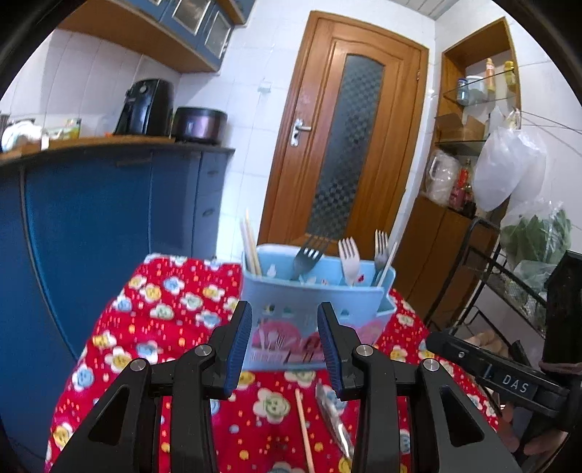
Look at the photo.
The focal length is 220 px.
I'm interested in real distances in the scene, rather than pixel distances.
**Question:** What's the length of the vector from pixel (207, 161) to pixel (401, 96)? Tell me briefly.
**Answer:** My estimate is 125.6 cm.

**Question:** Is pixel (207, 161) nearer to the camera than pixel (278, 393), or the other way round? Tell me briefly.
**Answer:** Pixel (278, 393) is in front.

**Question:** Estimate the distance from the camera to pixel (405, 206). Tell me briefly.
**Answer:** Depth: 132.6 cm.

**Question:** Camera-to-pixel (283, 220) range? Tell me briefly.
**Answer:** About 145.3 cm from the camera.

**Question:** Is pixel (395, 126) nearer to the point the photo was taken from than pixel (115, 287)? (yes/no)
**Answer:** no

